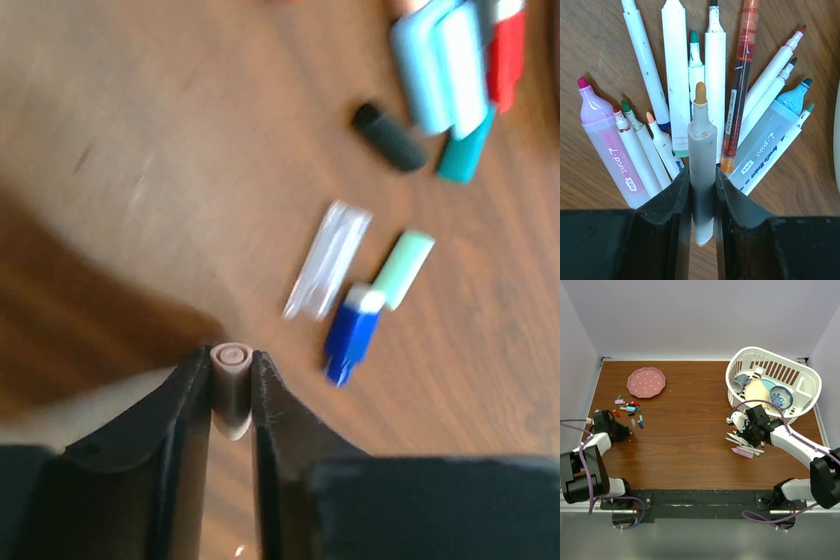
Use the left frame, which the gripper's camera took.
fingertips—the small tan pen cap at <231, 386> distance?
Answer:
~2.0 centimeters.
